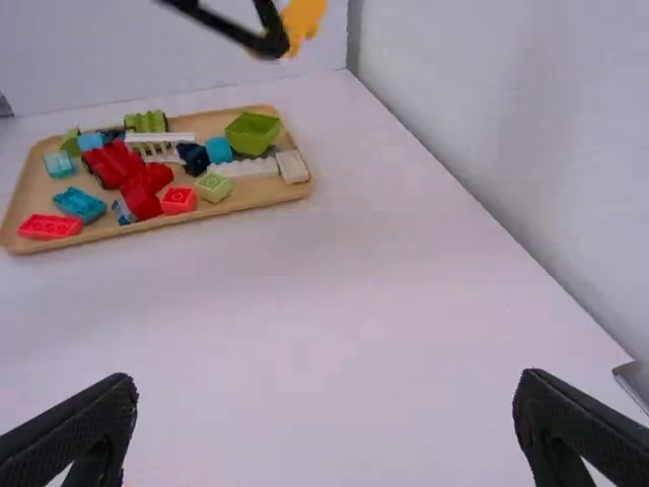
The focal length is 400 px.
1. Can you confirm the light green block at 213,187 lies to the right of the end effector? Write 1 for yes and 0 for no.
0
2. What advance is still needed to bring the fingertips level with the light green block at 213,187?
41.3cm from the fingertips.
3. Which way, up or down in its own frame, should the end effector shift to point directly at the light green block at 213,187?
It's down in the gripper's frame.
